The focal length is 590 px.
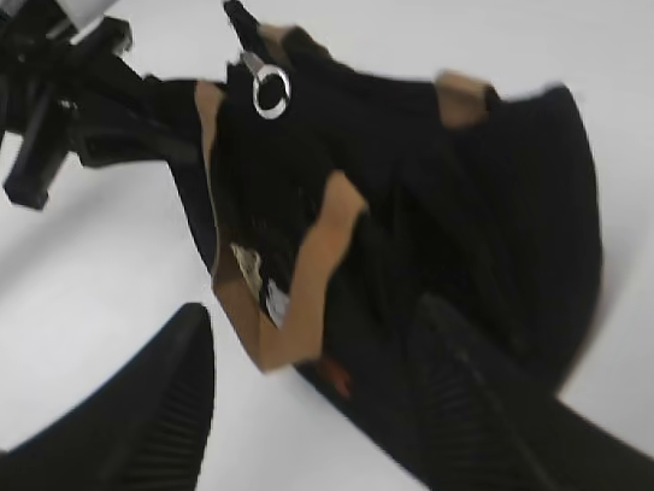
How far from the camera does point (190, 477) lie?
10.3 cm

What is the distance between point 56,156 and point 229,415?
203mm

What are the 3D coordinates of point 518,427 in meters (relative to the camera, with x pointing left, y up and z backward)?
(-0.024, -0.023, -0.077)

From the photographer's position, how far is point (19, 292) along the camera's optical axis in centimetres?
55.3

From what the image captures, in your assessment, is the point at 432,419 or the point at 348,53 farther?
the point at 348,53

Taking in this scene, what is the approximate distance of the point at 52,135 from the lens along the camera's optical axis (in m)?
0.366

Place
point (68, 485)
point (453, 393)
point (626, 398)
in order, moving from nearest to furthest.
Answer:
point (68, 485)
point (453, 393)
point (626, 398)

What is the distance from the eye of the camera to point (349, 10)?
63.4 cm

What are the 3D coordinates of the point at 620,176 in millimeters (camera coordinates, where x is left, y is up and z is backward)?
(-201, 47, -409)

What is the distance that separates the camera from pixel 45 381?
0.480 m

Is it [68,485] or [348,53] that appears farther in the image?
[348,53]

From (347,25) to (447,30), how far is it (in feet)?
0.373

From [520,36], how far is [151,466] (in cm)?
52.7

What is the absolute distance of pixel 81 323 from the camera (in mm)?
503

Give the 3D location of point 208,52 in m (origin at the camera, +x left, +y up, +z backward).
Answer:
(0.138, 0.225, -0.682)

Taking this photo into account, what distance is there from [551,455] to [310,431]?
1.061ft

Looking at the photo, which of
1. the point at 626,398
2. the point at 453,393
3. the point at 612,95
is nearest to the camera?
the point at 453,393

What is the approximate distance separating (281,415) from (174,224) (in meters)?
0.221

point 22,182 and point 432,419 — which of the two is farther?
point 22,182

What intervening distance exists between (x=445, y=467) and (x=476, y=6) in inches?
21.62

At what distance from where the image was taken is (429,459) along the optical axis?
108 millimetres

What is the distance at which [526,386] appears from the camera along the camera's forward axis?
8.9 cm

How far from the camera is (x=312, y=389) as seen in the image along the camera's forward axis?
1.290 ft
